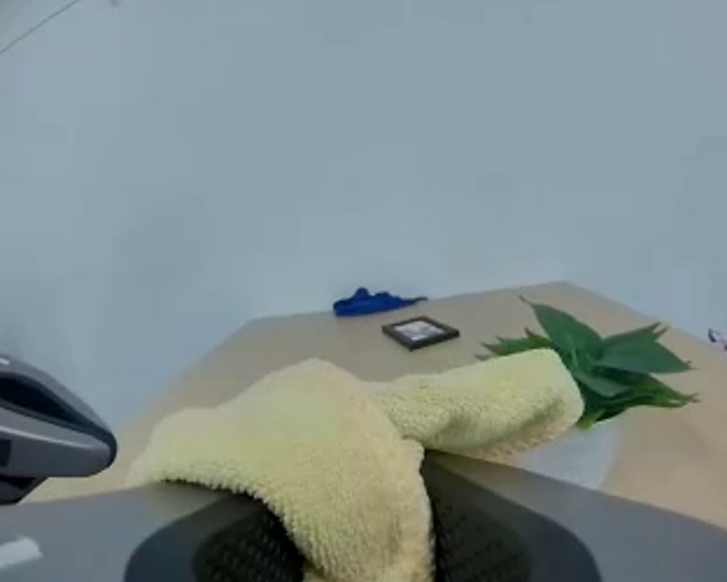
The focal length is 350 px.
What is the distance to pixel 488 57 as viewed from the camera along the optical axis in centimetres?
88.2

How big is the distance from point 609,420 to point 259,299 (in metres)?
1.02

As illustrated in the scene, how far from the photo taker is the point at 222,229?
106.3 cm

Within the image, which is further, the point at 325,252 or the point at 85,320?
the point at 85,320

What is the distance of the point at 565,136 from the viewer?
0.91 meters

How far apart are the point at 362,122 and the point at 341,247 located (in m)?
0.38

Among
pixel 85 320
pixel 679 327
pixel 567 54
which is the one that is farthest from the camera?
pixel 85 320

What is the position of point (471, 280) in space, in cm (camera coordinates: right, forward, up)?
(32.8, 103.1, 3.1)

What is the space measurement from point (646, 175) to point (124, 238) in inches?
69.73

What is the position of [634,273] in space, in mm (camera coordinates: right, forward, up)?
(885, 969, 53)

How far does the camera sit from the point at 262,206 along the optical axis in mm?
1037

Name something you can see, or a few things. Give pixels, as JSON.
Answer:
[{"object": "cloth", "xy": [329, 476]}]

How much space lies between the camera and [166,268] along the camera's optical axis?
3.644 ft

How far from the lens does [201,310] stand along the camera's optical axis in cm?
112.9

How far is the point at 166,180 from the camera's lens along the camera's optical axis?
1.05 meters

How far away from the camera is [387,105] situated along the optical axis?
943 mm

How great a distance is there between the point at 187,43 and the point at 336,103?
573mm

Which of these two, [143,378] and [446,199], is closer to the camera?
[446,199]
